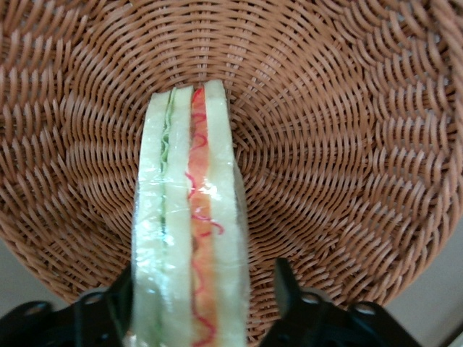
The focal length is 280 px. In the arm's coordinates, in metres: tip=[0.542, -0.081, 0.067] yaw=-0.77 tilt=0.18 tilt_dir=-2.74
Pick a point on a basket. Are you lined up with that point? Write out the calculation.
Basket: pixel (344, 90)
Going straight down, the gripper lands at: (212, 267)
Gap right in the picture ≈ 0.081 m
Gap up in the picture ≈ 0.097 m
Picture right, in the arm's axes = (cos(yaw), sin(yaw)) = (cos(-0.77), sin(-0.77)) = (0.718, -0.696)
Picture up, in the arm's axes = (-sin(yaw), cos(yaw)) = (0.696, 0.718)
Move = gap right · picture right + gap up · picture up = 0.081 · (0.718, -0.696) + 0.097 · (0.696, 0.718) = (0.126, 0.013) m
New position = tip + move = (0.542, -0.081) + (0.126, 0.013) = (0.668, -0.068) m
Distance to move = √(0.126² + 0.013²) = 0.127 m
Lined up (within 0.02 m)? 0.127 ≥ 0.02, so no
